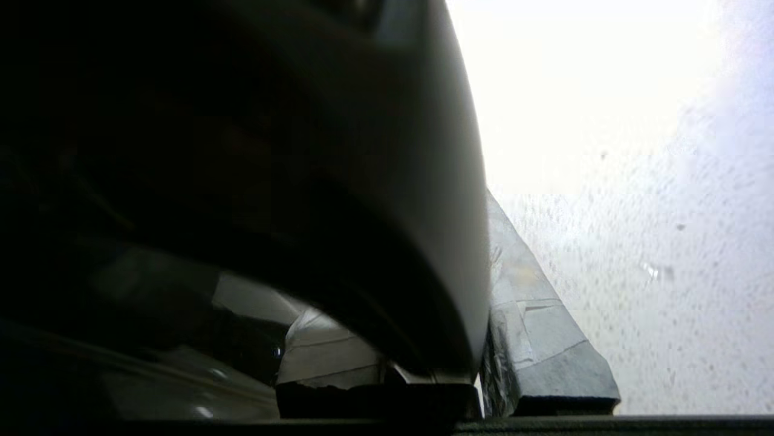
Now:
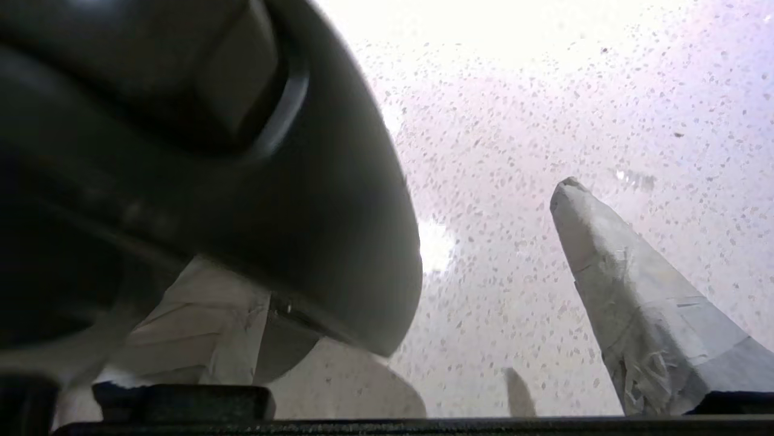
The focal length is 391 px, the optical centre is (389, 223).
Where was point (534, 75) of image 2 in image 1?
[551, 183]
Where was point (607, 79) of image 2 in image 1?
[612, 181]
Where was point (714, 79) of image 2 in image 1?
[695, 175]
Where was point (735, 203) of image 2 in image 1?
[740, 284]
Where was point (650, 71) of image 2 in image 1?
[644, 171]
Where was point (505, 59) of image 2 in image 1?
[523, 169]
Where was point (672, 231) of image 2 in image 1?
[699, 315]
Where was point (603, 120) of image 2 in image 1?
[618, 220]
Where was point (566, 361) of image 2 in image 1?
out of view
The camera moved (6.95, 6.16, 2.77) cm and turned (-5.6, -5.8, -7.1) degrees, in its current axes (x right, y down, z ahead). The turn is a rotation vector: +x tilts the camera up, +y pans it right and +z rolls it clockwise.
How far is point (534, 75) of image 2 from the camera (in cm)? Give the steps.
Same point in image 1: (551, 183)
Lens distortion: small
Without the rotation = (551, 183) rotated by (5.6, 5.8, 7.1) degrees = (608, 165)
Shift in y = 165 - 75 = 90 px
Pixels from centre = 165 - 223 = -58 px
Depth = (focal length × move down - pixels from centre × move ahead) / shift = (391 × 6.16 - (-58) × 2.77) / 90 = (2408.56 - (-160.66)) / 90 = 2569.22 / 90 = 28.5 cm
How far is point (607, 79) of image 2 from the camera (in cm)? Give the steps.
Same point in image 1: (612, 181)
Lens distortion: small
Without the rotation = (612, 181) rotated by (5.6, 5.8, 7.1) degrees = (677, 171)
Shift in y = 171 - 79 = 92 px
Pixels from centre = 171 - 223 = -52 px
Depth = (focal length × move down - pixels from centre × move ahead) / shift = (391 × 6.16 - (-52) × 2.77) / 92 = (2408.56 - (-144.04)) / 92 = 2552.6 / 92 = 27.7 cm
